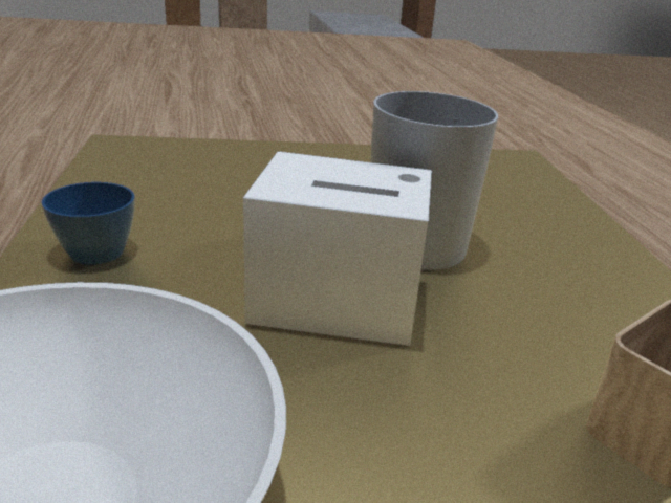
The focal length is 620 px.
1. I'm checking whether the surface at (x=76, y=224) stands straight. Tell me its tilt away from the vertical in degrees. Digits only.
7
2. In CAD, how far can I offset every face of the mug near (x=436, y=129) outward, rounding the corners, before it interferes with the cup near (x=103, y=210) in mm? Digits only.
146
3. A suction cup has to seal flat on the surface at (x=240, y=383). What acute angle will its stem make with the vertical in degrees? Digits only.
49
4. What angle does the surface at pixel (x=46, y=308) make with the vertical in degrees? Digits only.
33
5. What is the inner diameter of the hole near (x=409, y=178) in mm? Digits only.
13
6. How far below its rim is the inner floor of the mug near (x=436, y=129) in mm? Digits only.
96
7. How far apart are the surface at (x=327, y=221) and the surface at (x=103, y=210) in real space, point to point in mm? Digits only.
177
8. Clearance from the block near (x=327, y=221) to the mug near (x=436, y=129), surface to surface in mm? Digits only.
11
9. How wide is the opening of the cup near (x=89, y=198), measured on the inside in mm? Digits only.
47
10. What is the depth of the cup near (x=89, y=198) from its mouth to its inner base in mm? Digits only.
30
